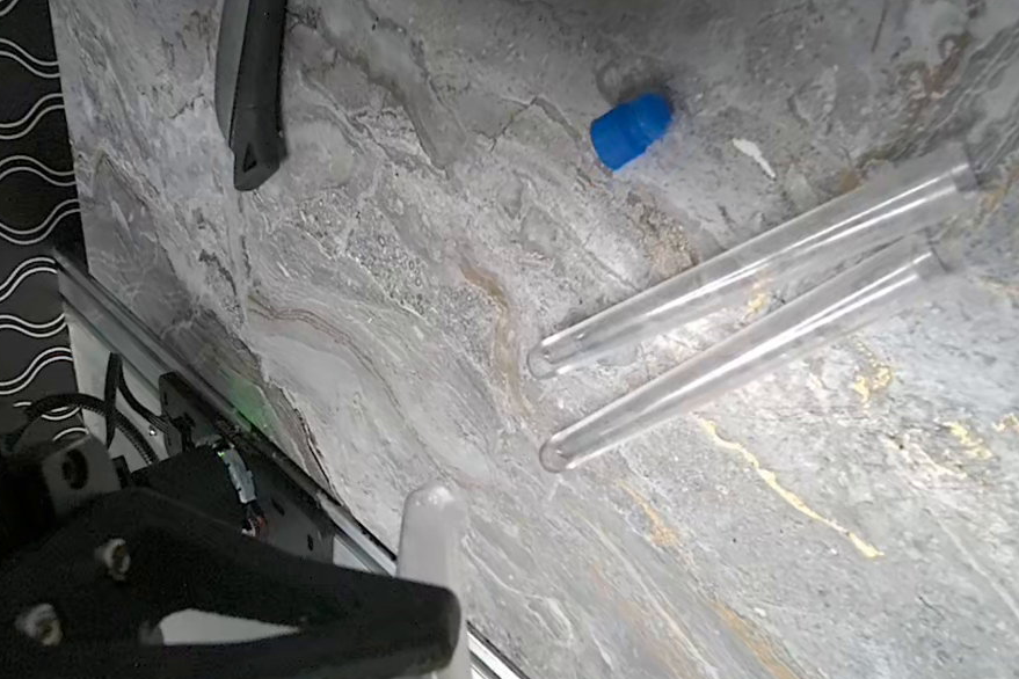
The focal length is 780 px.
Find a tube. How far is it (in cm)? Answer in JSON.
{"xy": [912, 195], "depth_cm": 19.2}
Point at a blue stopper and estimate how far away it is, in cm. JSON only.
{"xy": [626, 132], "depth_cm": 23.1}
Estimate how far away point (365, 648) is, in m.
0.11
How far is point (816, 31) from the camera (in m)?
0.20
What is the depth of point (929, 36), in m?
0.18
